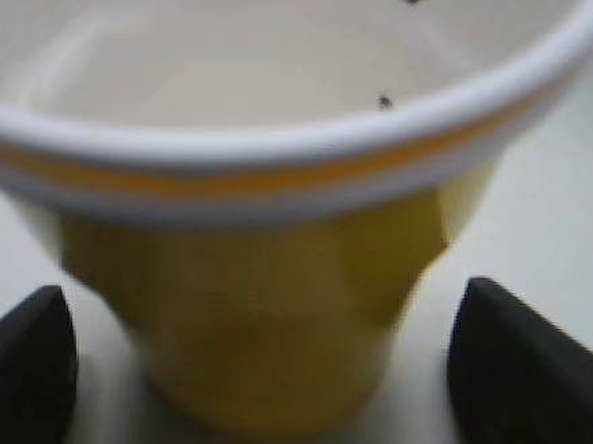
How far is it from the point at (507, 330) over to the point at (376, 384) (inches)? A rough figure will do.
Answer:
~1 in.
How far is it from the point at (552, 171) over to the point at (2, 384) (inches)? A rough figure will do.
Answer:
~5 in.
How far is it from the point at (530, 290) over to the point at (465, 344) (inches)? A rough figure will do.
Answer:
~1 in.
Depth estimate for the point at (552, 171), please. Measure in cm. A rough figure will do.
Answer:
~15 cm.
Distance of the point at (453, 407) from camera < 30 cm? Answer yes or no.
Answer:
Yes.
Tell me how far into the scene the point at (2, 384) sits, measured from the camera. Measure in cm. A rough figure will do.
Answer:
~9 cm.
